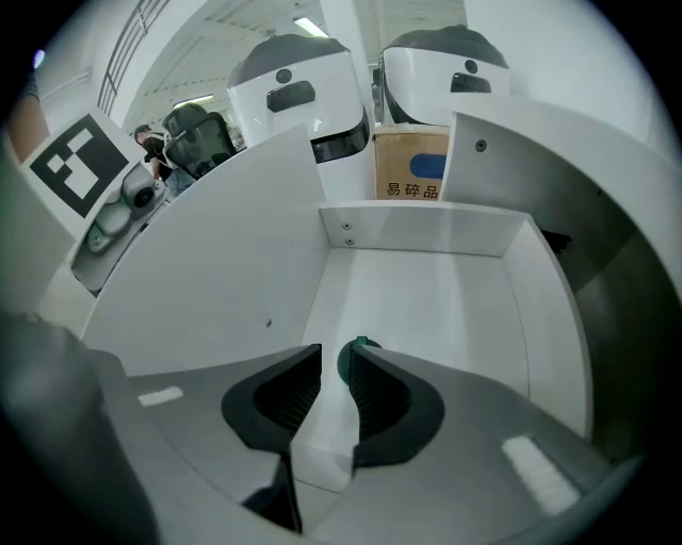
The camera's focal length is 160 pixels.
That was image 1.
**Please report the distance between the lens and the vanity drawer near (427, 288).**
200 millimetres

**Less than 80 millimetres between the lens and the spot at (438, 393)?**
Yes

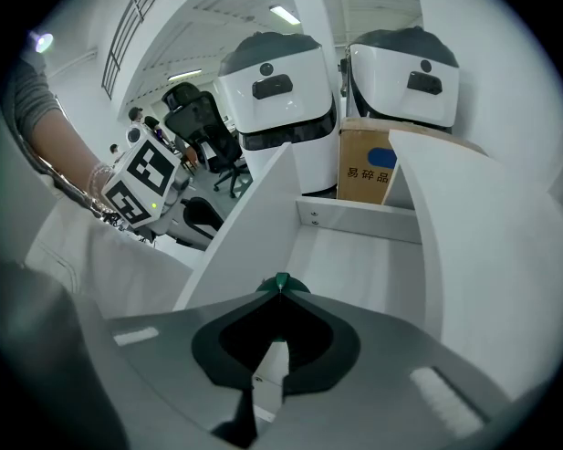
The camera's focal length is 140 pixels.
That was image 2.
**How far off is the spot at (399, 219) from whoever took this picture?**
200 millimetres

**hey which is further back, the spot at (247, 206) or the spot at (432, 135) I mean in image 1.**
The spot at (432, 135)

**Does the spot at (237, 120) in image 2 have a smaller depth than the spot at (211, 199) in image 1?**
No

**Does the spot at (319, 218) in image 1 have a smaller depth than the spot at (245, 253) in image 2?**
No

